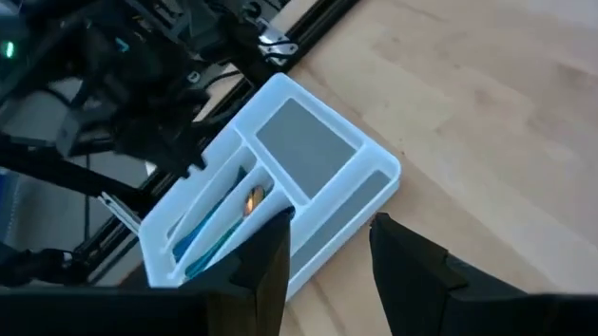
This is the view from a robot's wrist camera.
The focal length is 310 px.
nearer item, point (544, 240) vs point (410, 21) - Point (544, 240).
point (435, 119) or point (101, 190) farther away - Point (101, 190).
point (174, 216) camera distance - 56.1 cm.
